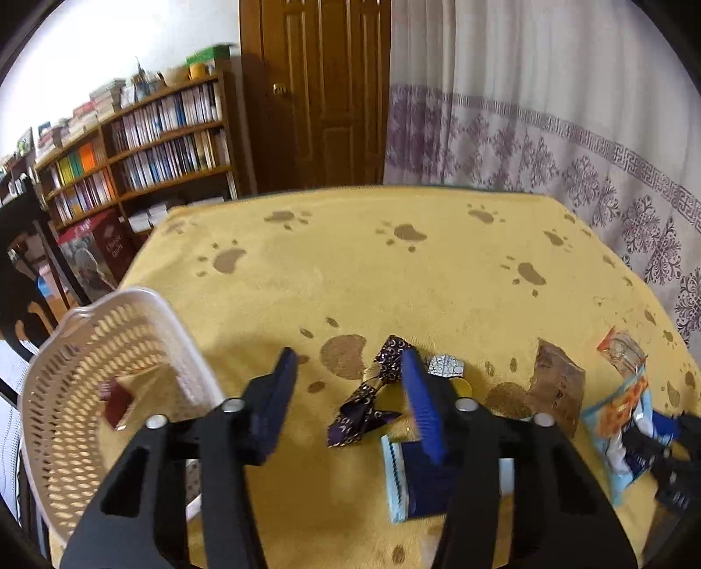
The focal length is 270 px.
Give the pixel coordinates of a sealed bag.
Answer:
(620, 350)

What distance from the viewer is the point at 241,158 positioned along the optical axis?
4.293ft

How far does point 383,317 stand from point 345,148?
1.494m

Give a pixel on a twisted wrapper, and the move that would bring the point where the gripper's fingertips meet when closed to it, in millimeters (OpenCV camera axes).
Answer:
[372,402], offset (16, 37, 26)

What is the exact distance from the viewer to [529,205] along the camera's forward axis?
42.0 centimetres

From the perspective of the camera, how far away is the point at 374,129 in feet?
4.600

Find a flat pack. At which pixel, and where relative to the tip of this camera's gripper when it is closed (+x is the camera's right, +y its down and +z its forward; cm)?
(416,481), offset (4.0, 7.8, -0.8)

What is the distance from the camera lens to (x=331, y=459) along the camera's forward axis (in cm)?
14.8

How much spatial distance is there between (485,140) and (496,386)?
0.905 metres

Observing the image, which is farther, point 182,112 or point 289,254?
point 182,112

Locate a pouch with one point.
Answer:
(556, 389)

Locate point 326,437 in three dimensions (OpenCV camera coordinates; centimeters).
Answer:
(-1.4, 10.0, 16.0)

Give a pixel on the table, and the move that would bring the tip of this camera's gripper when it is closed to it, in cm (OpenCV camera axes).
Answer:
[350,271], offset (0.3, -5.1, 15.0)

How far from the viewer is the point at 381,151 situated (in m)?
1.497

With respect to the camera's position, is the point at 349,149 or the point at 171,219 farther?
the point at 349,149

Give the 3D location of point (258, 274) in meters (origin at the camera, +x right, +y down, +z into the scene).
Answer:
(-0.092, -0.013, 0.270)

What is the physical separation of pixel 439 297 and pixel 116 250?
5.737 ft

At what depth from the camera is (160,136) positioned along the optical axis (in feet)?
3.364

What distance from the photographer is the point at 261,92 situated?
3.768ft

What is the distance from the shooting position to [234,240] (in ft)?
1.012

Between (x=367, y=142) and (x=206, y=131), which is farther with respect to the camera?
(x=367, y=142)

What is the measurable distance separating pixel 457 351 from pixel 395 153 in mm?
1313
